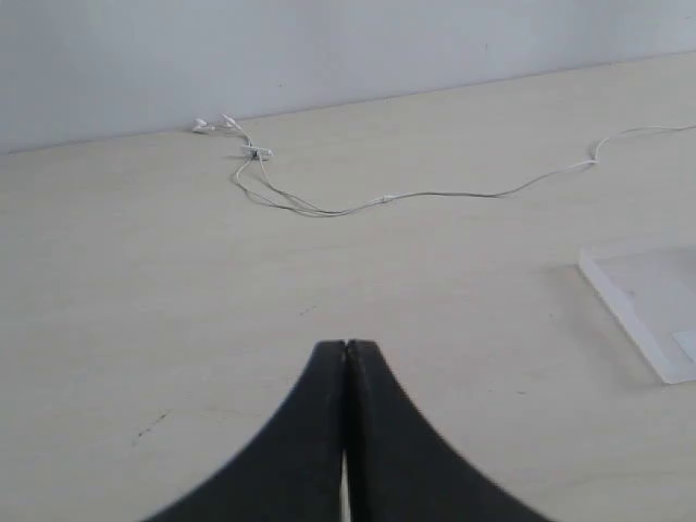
What's the camera depth reading for the spot at (594, 87) in mm? Roughly is fine.
612 mm
For the log: distance between the earbuds @ (230, 122) and the spot at (66, 370) in mm? Roughly is fine.
365 mm
What depth would a depth sensor at the camera report for the earbuds @ (230, 122) in mm? Roughly is fine.
640 mm
From the camera, how far is the spot at (359, 287) in mm? Roughly is fine.
389 mm
Camera distance of the spot at (54, 412) in mm? Roughly is fine.
330 mm
Quick one: depth of the spot at (471, 485) in mm? Roughly is fine.
66 mm
